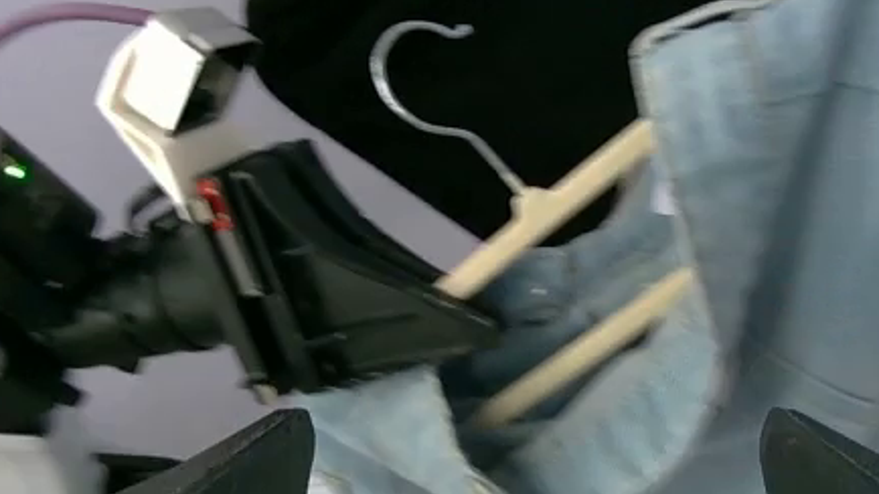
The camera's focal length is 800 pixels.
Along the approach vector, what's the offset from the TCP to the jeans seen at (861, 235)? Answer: about 5.7 inches
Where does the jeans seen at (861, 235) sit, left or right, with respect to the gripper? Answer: right
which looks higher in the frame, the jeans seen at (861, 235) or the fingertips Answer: the jeans seen at (861, 235)
